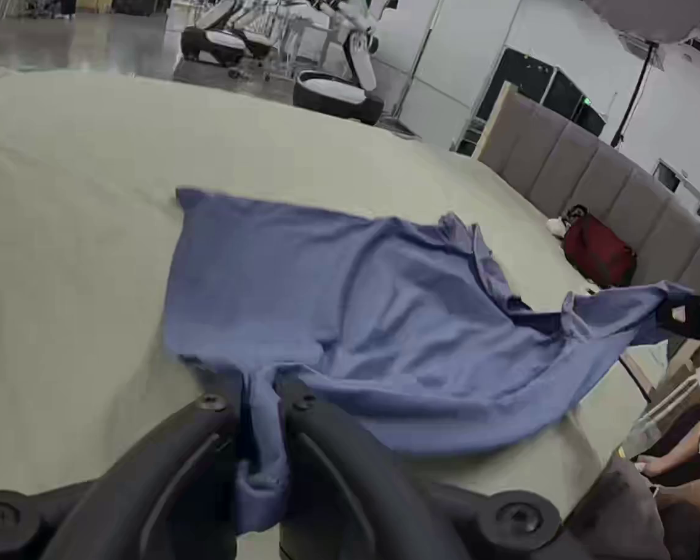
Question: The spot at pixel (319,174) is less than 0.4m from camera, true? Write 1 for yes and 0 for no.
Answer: 0

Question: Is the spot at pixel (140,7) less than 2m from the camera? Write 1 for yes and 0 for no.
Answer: 0

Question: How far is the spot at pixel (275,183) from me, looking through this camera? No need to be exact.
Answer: approx. 0.55m

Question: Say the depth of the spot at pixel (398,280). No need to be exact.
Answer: approx. 0.47m

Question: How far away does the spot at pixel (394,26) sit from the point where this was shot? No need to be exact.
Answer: approx. 3.31m

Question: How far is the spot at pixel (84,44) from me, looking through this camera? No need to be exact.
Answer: approx. 2.45m

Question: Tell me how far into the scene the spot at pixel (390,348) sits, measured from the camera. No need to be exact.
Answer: approx. 0.37m

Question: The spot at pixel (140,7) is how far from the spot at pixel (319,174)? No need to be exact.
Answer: approx. 7.51m

